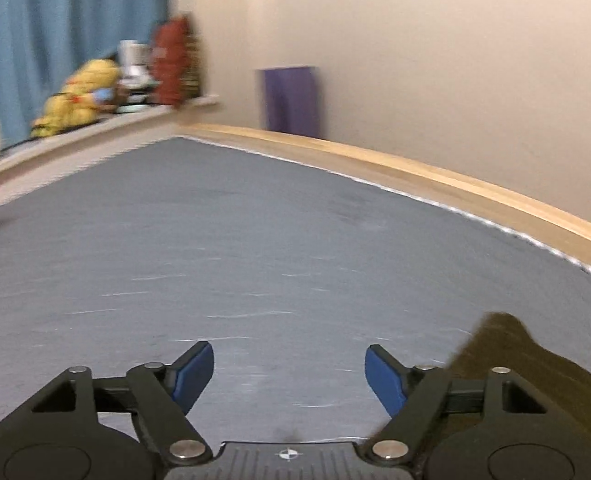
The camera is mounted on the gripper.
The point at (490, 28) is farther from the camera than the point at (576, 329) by 41 centimeters.
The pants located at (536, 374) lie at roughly 21 centimeters from the camera.
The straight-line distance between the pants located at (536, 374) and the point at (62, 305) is 51 centimeters.
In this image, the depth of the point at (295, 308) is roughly 33 centimeters.
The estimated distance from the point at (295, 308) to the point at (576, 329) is 30 centimeters.
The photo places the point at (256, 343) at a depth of 29 centimeters.
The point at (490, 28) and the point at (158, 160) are 100 centimeters apart.
